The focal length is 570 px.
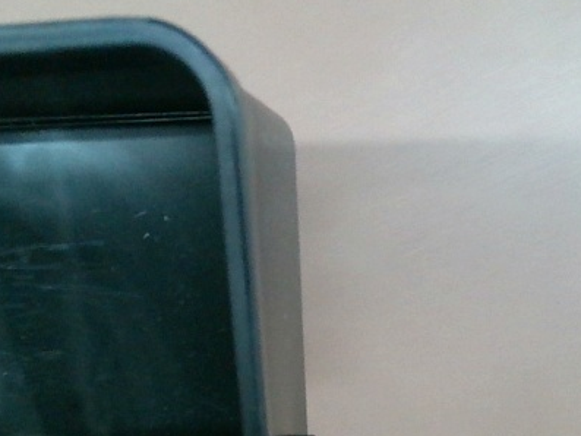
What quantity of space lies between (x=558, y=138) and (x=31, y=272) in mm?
277

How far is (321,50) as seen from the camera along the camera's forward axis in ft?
1.060

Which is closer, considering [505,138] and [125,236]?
[125,236]

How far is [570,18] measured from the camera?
311 mm

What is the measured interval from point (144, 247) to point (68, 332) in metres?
0.046

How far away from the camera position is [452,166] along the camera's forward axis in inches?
12.72

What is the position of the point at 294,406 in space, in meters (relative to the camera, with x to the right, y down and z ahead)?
(0.001, 0.051, 0.149)

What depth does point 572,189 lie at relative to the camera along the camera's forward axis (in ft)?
1.046

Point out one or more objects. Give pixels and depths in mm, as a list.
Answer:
- wall (510, 272): 326 mm

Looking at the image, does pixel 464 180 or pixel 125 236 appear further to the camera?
pixel 464 180

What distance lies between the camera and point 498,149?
320mm

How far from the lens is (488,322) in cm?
33.0

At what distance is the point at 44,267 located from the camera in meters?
0.208

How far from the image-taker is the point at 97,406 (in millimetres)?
215

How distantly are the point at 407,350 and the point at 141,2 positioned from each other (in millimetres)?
252

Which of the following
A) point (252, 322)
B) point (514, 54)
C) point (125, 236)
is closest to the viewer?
point (252, 322)

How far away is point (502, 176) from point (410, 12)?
0.345 feet

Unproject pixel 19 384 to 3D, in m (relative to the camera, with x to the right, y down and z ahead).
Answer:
(-0.104, 0.064, 0.218)
